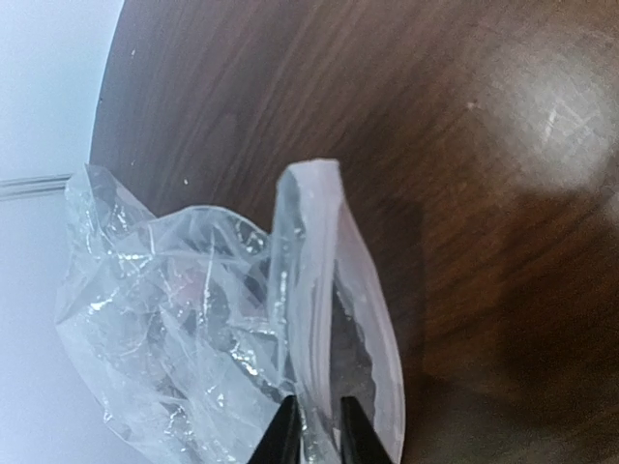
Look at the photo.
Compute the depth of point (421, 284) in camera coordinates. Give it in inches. 4.4 in
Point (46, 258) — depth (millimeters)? 481 mm
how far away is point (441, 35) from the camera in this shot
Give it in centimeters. 8.9 cm
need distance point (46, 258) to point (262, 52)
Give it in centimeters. 61.2 cm
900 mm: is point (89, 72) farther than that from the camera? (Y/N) N
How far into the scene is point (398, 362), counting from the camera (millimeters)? 117 mm
